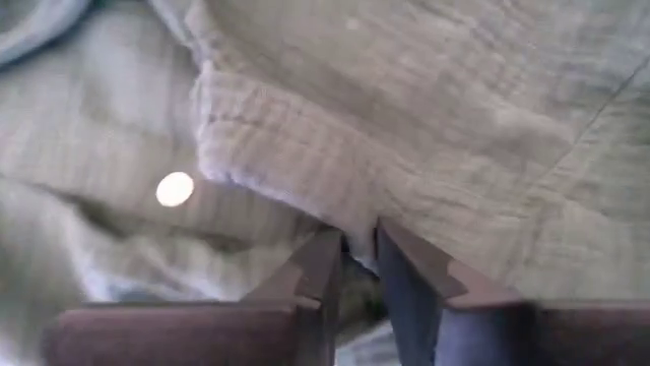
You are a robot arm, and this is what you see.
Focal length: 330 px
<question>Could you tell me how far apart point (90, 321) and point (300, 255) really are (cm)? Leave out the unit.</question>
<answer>4.7</answer>
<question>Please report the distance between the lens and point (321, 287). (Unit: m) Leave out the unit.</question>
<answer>0.064</answer>
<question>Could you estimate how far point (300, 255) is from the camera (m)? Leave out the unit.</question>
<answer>0.077</answer>
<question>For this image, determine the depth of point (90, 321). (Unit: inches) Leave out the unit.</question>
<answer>1.3</answer>
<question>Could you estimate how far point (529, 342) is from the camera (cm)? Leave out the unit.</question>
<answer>3.9</answer>
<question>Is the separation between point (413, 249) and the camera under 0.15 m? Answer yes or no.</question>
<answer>Yes.</answer>
